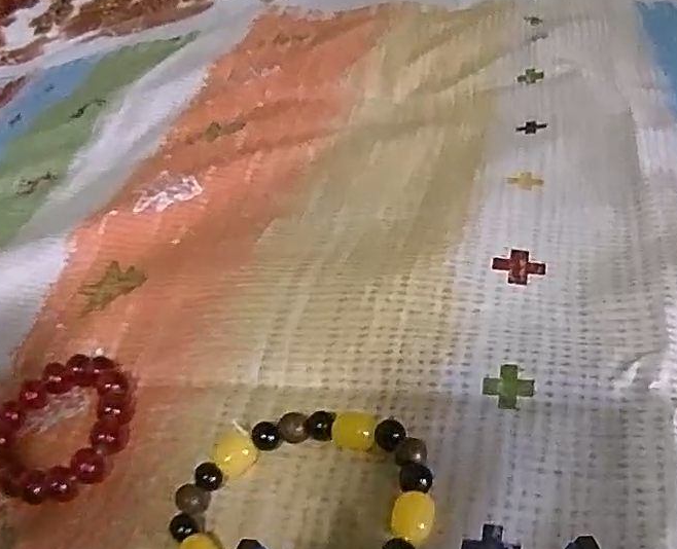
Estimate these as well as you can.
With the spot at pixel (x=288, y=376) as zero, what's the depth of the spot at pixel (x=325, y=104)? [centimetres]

16.0

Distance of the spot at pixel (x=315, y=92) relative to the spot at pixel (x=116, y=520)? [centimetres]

28.9

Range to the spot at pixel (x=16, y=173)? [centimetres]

43.7

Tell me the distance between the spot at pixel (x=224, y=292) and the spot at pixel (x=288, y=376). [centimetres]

6.2

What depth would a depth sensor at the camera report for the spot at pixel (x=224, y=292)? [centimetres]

26.8

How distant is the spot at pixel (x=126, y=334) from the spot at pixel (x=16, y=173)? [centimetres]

25.4

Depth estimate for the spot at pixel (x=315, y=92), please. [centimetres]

39.7

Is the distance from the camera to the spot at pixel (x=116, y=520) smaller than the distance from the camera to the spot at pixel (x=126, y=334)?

Yes.

